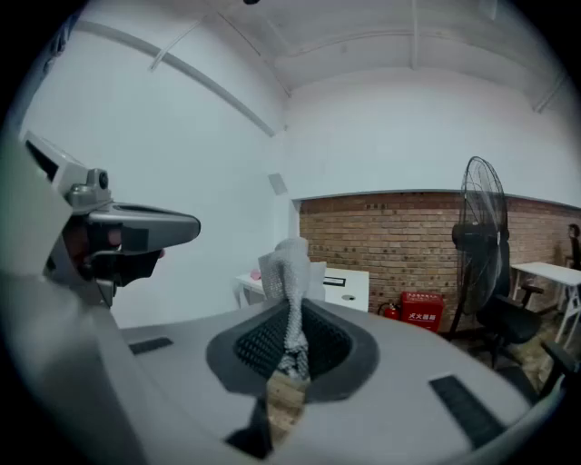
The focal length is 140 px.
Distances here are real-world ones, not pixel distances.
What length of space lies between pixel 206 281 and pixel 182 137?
908 mm

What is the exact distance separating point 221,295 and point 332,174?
1361 mm

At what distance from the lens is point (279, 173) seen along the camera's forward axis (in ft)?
4.074

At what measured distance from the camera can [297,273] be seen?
0.113 m

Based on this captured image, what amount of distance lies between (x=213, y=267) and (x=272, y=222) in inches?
28.19

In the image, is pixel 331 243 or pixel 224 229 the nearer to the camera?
pixel 224 229

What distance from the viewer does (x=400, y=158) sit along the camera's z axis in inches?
36.36

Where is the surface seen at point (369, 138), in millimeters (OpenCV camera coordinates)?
(681, -875, 1043)

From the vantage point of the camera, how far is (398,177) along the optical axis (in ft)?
3.091

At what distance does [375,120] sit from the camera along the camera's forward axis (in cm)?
100.1

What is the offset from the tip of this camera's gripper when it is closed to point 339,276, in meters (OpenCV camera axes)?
(0.316, 0.260, 0.806)

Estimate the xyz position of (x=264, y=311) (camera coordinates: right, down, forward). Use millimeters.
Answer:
(-21, 54, 84)

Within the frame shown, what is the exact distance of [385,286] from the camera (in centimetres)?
109.0

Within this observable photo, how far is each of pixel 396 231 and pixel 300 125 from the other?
5.022 ft

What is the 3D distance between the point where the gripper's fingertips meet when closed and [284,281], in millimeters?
13

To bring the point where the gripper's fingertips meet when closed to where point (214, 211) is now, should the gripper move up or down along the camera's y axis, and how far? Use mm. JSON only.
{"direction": "up", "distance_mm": 192}

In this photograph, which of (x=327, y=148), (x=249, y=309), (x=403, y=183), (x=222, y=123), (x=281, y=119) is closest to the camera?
(x=249, y=309)

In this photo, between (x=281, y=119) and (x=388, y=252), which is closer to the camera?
(x=388, y=252)

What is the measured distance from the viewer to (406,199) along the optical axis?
1028mm

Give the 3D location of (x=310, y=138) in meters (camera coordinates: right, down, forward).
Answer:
(0.151, -1.019, 1.316)

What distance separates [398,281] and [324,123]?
1.769 metres

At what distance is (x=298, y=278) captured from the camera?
0.111m

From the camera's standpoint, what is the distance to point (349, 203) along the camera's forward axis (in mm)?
1278

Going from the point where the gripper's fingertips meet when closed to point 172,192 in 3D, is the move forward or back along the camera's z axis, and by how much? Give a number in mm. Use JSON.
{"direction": "forward", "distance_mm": 479}

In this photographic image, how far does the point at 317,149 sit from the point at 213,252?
1.332 m

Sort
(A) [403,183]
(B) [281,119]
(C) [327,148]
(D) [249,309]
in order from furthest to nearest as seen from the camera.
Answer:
(B) [281,119], (C) [327,148], (A) [403,183], (D) [249,309]

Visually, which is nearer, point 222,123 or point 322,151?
point 222,123
